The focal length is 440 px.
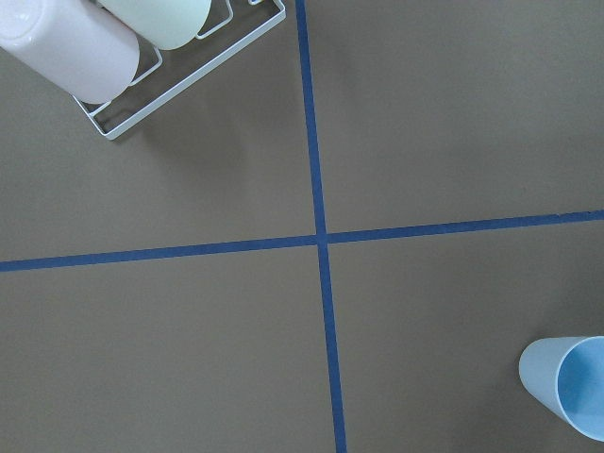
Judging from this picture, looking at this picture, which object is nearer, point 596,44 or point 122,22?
point 122,22

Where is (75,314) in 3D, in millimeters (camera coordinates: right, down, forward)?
(-221, 84, 427)

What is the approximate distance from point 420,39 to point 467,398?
0.361 m

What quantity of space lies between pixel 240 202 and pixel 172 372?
0.176 meters

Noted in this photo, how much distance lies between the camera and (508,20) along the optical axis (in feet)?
1.496

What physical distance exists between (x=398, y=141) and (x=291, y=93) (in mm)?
120

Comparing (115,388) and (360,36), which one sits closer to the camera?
(115,388)

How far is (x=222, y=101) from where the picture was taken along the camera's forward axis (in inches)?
17.72

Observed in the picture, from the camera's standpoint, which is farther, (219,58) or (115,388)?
(219,58)

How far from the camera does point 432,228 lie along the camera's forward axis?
0.432 m

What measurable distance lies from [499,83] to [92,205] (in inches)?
16.97

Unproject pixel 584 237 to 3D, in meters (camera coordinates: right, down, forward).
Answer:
(0.276, 0.008, 0.428)

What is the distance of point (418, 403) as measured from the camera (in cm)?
41.3

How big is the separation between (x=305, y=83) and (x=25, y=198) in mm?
307

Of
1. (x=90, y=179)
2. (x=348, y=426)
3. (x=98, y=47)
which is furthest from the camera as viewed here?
(x=90, y=179)

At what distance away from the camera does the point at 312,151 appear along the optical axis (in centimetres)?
44.3

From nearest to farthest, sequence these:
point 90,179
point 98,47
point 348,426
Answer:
point 98,47 < point 348,426 < point 90,179

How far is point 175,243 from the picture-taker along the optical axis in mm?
434

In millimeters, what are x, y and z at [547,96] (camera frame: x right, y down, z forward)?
(250, -135, 446)

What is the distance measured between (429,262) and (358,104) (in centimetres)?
17.5

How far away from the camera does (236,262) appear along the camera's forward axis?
431 millimetres

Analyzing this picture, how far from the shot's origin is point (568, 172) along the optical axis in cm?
43.6

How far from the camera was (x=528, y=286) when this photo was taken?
0.424 metres
